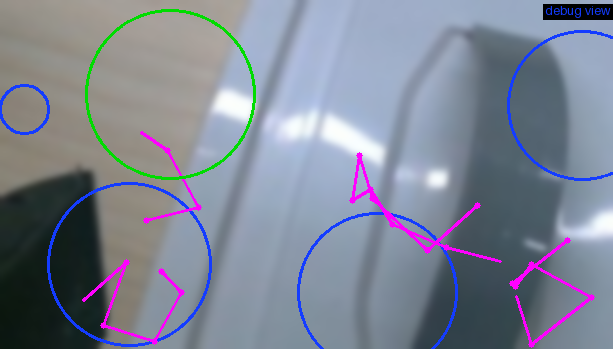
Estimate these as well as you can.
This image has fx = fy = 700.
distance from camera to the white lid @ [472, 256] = 17.0 centimetres
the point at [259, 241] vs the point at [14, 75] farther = the point at [14, 75]
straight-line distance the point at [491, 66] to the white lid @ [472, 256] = 5.6 centimetres
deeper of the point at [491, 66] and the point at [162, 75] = the point at [162, 75]
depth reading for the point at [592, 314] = 19.6 centimetres
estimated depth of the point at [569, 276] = 20.0 centimetres
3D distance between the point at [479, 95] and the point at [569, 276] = 6.0 centimetres
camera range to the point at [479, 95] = 18.7 centimetres
